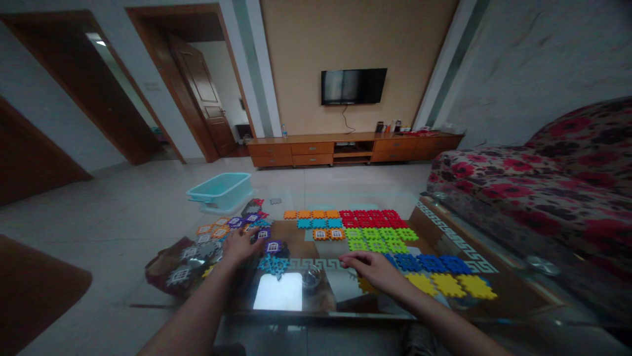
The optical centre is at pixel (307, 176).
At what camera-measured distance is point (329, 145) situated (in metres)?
1.823

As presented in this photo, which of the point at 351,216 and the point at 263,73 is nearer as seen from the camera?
the point at 351,216

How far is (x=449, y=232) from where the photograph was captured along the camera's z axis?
1.688ft

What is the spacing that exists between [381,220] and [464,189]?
2.647 feet

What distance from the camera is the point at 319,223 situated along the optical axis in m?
0.568

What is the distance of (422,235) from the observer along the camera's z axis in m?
0.831

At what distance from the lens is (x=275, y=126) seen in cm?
202.3

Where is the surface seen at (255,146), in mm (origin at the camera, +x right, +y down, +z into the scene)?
(-677, -517, 1973)

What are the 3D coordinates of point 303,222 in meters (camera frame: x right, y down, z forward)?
(-0.017, 0.224, 0.575)

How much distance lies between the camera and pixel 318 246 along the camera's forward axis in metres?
0.683

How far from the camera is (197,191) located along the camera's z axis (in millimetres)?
652

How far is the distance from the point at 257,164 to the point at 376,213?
1.864m

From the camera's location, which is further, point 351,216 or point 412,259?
point 351,216

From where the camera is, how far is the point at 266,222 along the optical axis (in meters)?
0.595

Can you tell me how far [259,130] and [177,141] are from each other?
4.177 ft

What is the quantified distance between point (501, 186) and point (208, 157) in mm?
3329

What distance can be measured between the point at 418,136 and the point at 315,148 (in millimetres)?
1260

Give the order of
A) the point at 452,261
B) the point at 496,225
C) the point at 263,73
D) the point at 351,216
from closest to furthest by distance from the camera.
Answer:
1. the point at 452,261
2. the point at 351,216
3. the point at 496,225
4. the point at 263,73

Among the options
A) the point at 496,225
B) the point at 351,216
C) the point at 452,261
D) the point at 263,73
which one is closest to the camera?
the point at 452,261

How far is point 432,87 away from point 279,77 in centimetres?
174.1

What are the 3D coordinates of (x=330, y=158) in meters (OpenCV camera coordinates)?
(0.283, -0.316, 1.939)

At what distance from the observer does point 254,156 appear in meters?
2.054
